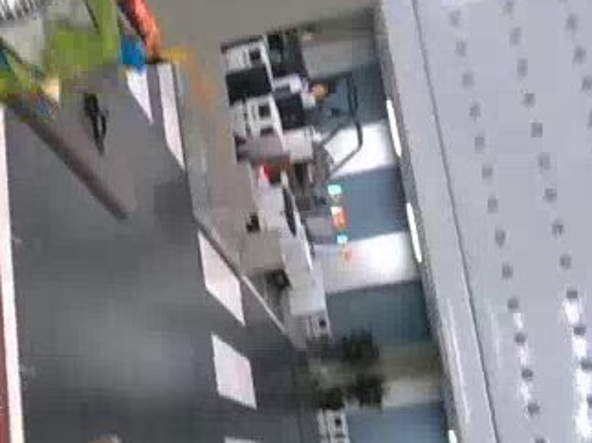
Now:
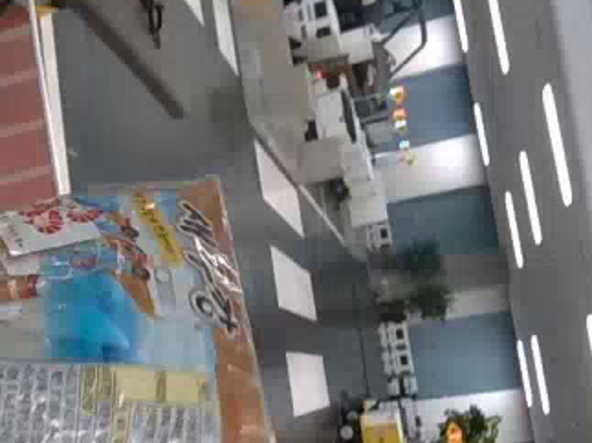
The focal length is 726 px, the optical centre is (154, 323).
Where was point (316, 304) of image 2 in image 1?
[255, 392]
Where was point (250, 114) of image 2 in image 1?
[194, 206]
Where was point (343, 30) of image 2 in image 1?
[285, 130]
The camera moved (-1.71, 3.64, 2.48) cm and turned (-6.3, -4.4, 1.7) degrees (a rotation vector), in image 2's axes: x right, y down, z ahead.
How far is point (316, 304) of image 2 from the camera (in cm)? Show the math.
In image 1: (255, 392)
Lens distortion: small
Without the rotation = (255, 392) rotated by (6.3, 4.4, -1.7) degrees = (313, 308)
Shift in y = 308 - 304 = 4 px, too small to triangulate
Depth by eye ≈ 706.4 cm
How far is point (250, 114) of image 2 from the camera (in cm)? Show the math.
In image 1: (194, 206)
Lens distortion: small
Without the rotation = (194, 206) rotated by (6.3, 4.4, -1.7) degrees = (247, 119)
Shift in y = 119 - 114 = 5 px, too small to triangulate
Depth by eye ≈ 604.2 cm
